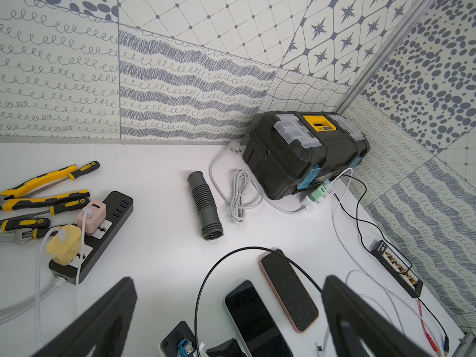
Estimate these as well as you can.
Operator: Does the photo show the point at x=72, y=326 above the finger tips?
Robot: no
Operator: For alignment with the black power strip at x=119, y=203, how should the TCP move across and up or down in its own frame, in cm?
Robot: 22.3 cm to the left; 14.6 cm down
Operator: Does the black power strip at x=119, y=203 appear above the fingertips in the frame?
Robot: yes
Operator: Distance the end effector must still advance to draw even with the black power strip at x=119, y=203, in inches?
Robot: 10.8 in
